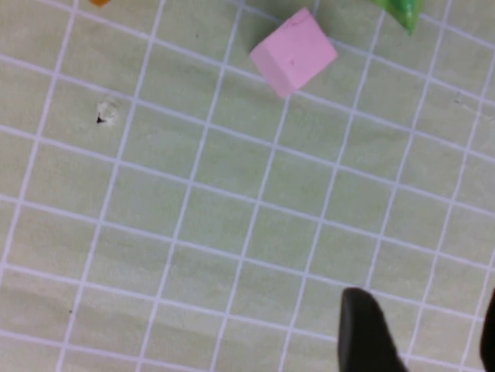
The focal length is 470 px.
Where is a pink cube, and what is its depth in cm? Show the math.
Location: (298, 50)
Edge pixels: (265, 77), (322, 31)
Size in the image = √((322 − 265)² + (77 − 31)²) = 73 px
Physical size ≈ 4.6 cm
Depth = focal length × physical size / size in the image = 470 × 4.6 / 73 = 29.6 cm
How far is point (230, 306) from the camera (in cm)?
31.9
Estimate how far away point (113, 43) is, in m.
0.290
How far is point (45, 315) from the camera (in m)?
0.293
